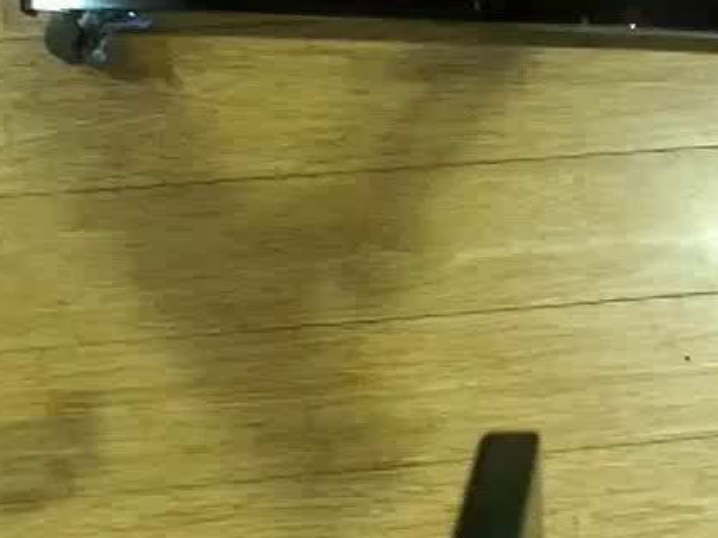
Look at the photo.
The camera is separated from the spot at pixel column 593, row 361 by 116 cm.
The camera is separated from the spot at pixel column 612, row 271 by 115 cm.
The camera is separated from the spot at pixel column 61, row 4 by 101 cm.
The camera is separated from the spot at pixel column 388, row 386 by 118 cm.
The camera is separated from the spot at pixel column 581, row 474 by 116 cm.
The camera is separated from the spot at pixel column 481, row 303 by 117 cm.
